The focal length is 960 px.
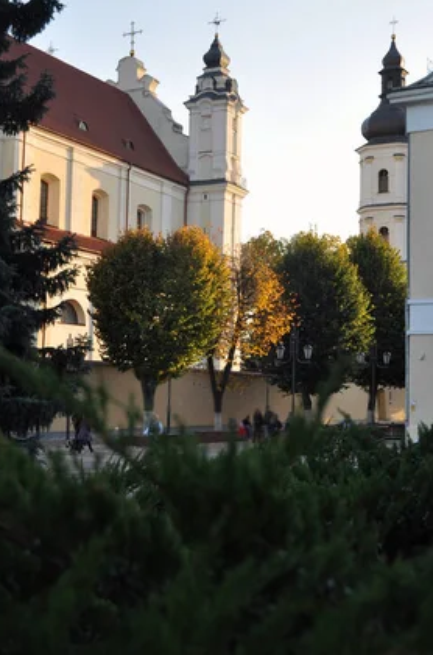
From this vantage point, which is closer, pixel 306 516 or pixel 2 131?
pixel 306 516

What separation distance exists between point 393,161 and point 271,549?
58.5m

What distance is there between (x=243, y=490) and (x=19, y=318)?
10.4m

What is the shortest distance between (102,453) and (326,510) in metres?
0.75

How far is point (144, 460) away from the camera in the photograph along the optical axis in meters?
2.18

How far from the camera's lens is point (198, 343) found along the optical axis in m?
37.4

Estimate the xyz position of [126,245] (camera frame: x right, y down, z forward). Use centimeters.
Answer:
(-357, -326, 3829)

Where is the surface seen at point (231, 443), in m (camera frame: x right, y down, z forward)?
(0.03, 0.25, 2.09)

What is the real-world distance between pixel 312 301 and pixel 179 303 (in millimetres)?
10207

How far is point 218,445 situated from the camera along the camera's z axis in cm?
211

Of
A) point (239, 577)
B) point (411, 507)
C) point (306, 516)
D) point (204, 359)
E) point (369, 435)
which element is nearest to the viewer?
point (239, 577)

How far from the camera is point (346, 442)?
14.8 feet

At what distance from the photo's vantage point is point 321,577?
1.79 meters

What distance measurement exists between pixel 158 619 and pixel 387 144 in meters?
59.1

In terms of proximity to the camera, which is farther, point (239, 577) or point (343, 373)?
point (343, 373)

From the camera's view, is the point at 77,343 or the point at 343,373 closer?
the point at 343,373

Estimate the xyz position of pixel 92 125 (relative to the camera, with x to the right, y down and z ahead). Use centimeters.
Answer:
(-620, -1010, 4799)

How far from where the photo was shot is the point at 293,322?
44773 millimetres

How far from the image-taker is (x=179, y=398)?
144ft

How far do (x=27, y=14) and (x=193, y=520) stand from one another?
1277 centimetres

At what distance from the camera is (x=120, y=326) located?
3694 centimetres

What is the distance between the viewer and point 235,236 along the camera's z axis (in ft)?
175

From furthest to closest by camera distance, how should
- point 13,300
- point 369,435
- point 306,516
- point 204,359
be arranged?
1. point 204,359
2. point 13,300
3. point 369,435
4. point 306,516
